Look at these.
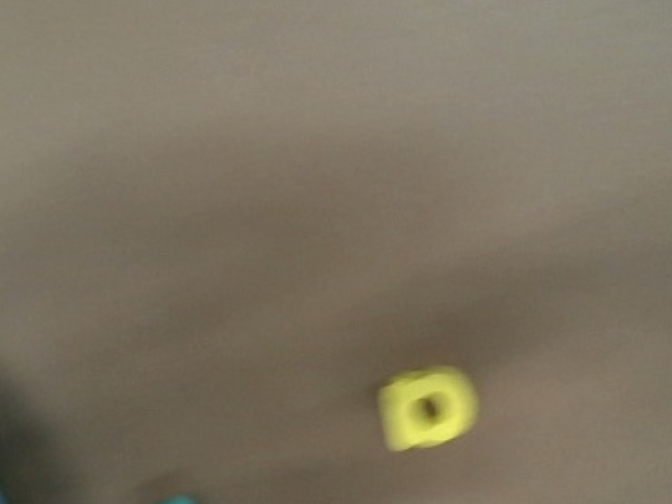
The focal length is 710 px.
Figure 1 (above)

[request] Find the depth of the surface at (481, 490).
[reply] approximately 238 millimeters
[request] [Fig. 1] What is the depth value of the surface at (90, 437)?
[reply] approximately 232 millimeters
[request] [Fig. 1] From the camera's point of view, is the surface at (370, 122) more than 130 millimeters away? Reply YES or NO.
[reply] YES
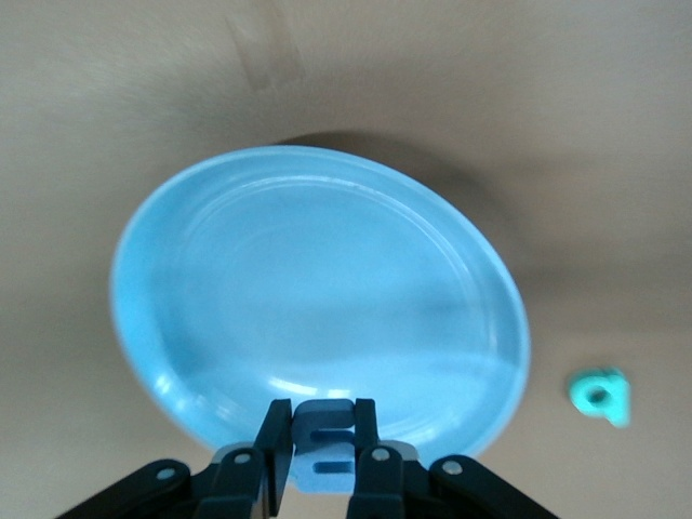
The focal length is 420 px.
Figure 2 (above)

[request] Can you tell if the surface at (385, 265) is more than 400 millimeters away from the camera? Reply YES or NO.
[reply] NO
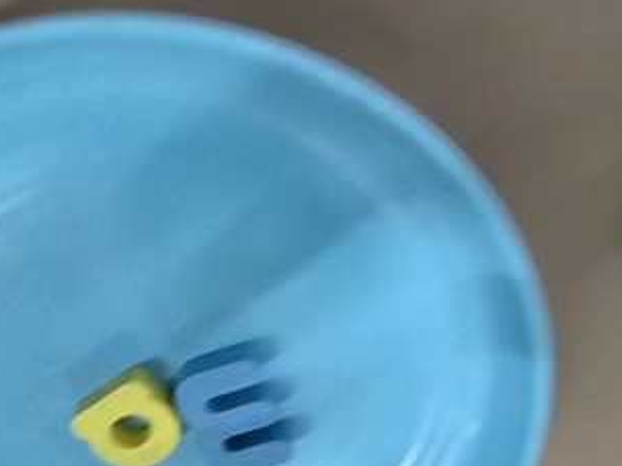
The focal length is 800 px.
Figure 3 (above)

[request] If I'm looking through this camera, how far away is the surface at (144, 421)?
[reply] approximately 209 millimeters
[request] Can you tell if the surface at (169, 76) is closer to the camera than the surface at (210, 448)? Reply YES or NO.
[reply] YES
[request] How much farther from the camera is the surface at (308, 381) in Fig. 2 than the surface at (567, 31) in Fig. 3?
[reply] 47 millimeters
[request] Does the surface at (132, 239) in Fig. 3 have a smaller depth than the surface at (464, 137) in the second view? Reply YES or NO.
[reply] NO
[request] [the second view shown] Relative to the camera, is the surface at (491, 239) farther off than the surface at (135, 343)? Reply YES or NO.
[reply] NO
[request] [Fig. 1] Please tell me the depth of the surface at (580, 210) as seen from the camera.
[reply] approximately 214 millimeters
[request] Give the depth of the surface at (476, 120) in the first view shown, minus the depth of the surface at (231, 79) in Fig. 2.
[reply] 41 millimeters
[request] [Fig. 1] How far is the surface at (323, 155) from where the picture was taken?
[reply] approximately 210 millimeters
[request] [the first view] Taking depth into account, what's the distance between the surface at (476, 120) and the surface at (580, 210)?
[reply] approximately 41 millimeters
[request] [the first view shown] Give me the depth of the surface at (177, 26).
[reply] approximately 201 millimeters
